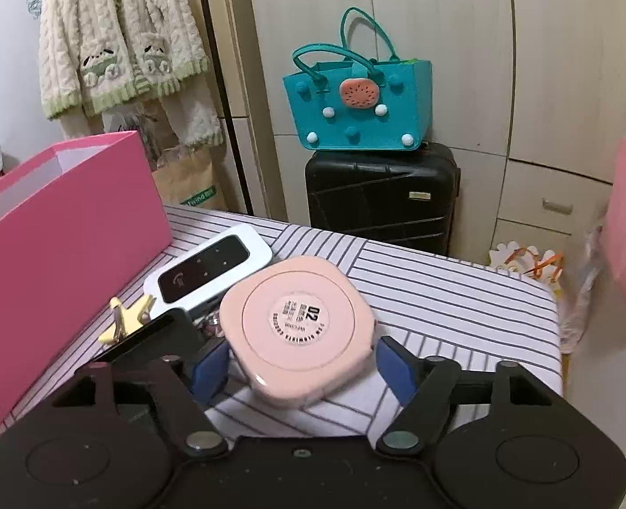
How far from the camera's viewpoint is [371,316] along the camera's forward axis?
165 mm

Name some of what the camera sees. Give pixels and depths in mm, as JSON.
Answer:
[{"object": "smooth rounded-square pink compact", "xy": [299, 330], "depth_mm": 157}, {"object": "striped bench", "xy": [461, 299], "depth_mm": 206}]

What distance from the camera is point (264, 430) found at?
14.7 centimetres

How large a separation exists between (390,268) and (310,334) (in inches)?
4.06

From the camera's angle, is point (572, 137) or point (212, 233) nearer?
point (212, 233)

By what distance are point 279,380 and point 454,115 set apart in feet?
2.740

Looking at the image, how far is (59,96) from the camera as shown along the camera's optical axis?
66.2cm

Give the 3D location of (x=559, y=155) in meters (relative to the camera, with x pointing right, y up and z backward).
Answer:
(0.649, 0.266, -0.671)

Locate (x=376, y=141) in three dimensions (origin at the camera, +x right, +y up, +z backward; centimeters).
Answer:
(14.4, 25.7, -72.0)

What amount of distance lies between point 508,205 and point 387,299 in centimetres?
81.6

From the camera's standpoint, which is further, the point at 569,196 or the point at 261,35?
the point at 261,35

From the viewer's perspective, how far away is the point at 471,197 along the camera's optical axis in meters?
0.869

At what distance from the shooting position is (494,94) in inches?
26.48

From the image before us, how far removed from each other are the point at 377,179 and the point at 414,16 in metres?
0.442

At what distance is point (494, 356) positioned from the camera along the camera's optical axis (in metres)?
0.168

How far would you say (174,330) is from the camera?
18.7 cm

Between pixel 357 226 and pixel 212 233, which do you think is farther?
pixel 357 226

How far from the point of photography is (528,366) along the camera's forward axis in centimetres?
15.8
